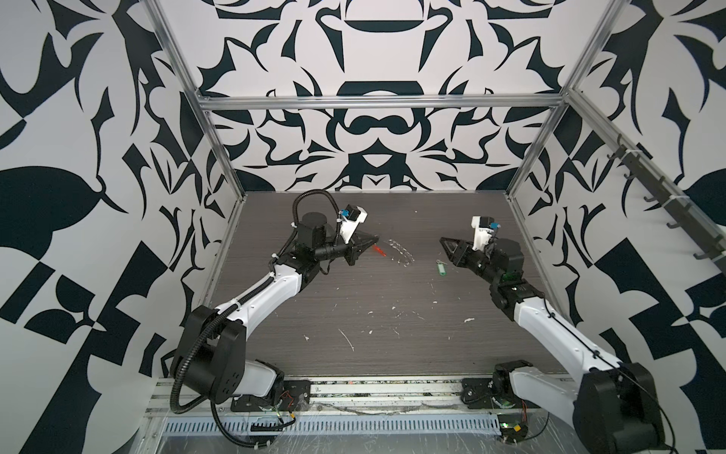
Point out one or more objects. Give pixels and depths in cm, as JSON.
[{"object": "aluminium frame back bar", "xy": [202, 102], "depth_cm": 94.6}, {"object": "white slotted cable duct", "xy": [331, 425], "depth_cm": 71.5}, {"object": "right small circuit board", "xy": [514, 428], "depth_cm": 71.6}, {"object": "grey hook rack", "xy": [638, 170], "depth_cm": 66.1}]
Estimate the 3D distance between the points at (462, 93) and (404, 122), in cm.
21.3
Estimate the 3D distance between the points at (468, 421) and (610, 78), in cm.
99.7
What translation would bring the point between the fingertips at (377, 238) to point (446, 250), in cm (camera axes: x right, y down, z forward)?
19.0, 3.1, -0.1
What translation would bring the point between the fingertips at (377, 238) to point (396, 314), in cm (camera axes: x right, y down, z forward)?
6.7, 24.4, 11.0
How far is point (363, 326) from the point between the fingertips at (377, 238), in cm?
28.9
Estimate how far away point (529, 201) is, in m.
1.149
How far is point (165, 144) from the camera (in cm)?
81.7
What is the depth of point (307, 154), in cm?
114.8
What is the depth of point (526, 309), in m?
0.569
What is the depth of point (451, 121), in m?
1.048
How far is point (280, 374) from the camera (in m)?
0.674
